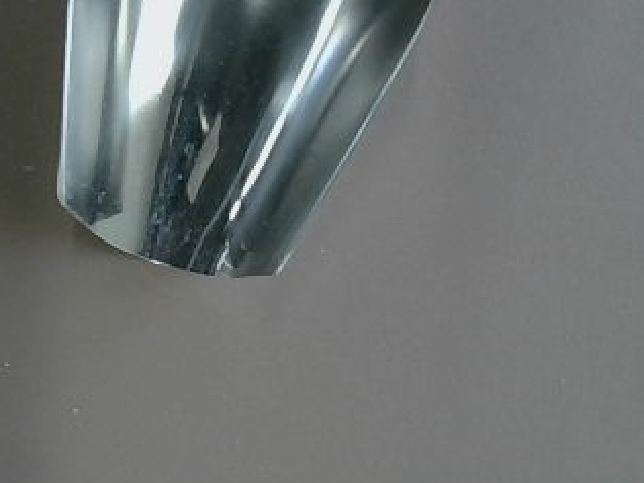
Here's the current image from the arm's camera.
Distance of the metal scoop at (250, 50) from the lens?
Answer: 27.3 cm.
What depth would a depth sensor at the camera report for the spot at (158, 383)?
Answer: 30.1 cm.
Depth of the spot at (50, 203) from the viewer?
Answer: 29.2 cm.
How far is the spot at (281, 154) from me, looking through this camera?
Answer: 27.9 cm.
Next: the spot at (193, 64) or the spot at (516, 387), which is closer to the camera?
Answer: The spot at (193, 64).
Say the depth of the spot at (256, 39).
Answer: 27.3 cm.
